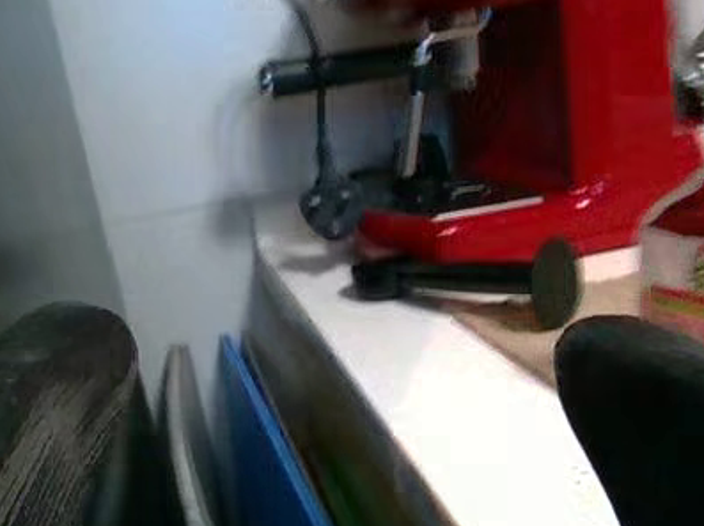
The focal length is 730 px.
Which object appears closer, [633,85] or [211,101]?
[633,85]

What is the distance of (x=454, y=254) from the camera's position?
1.540ft

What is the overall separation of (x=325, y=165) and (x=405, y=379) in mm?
224

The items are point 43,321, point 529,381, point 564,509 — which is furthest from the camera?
point 529,381

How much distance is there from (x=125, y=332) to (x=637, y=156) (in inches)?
18.45

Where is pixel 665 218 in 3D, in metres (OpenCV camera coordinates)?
(0.112, -0.016, 0.269)

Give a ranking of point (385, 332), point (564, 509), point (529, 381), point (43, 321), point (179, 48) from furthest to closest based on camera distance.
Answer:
point (179, 48) → point (385, 332) → point (529, 381) → point (564, 509) → point (43, 321)

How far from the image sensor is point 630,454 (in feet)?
0.291

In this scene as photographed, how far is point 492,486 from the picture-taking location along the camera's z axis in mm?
251

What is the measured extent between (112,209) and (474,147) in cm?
31.9

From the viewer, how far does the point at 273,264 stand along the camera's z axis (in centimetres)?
59.9

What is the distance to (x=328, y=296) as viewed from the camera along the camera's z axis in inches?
19.17

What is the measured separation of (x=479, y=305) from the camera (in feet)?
1.385

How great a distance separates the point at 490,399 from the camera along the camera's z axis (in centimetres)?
31.4

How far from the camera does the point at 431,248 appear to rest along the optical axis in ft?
1.571

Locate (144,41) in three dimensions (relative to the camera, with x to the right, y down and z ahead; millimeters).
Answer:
(-172, -184, 587)

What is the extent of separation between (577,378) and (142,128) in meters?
0.563

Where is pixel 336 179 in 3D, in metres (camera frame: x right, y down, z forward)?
(-0.012, -0.060, 0.522)

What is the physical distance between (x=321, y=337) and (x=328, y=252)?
18.9 cm

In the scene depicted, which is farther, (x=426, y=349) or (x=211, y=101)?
(x=211, y=101)

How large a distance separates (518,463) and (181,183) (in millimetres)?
446

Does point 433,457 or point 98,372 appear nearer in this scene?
point 98,372

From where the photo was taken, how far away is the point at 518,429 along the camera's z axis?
0.937 feet
